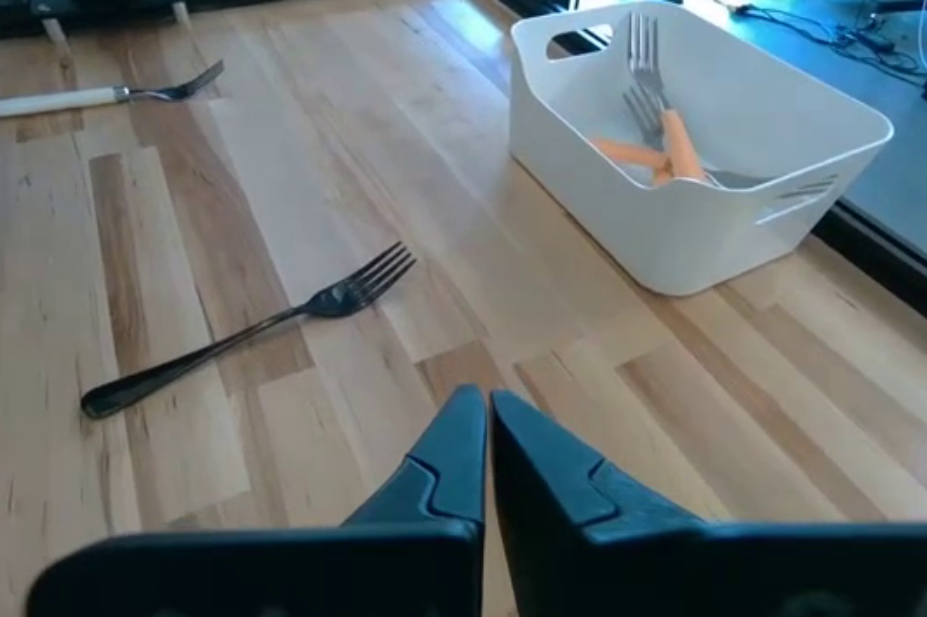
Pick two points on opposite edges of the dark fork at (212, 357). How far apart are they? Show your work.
Real size ~ 18.0 cm
Edges: (88, 417), (414, 260)
Size in the image = sqrt((414 - 88)**2 + (417 - 260)**2) = 362 px
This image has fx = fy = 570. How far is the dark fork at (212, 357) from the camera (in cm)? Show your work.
Depth = focal length * real size / size in the image = 570 * 18.0 / 362 = 28.3 cm
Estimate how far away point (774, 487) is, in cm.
24.7
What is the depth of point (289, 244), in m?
0.336
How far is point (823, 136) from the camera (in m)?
0.324
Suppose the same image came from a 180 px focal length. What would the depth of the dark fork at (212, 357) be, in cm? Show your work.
Depth = focal length * real size / size in the image = 180 * 18.0 / 362 = 9.0 cm
